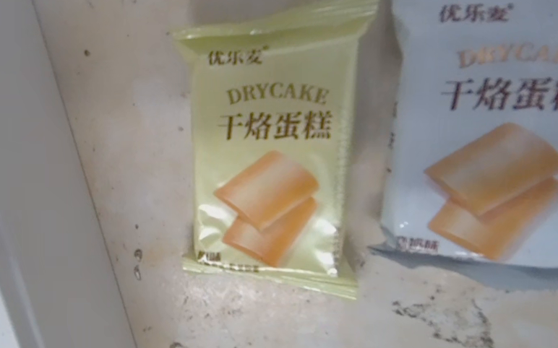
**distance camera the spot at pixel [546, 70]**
13.5 cm

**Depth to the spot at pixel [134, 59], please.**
15.0 cm

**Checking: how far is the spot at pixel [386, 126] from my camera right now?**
15.4 cm

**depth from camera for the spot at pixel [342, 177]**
14.5 cm

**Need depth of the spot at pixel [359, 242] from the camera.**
16.5 cm

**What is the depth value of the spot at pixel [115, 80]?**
15.2 cm

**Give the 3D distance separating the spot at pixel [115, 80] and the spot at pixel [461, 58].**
9.8 cm

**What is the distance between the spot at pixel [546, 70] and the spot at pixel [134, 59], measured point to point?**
10.8 cm

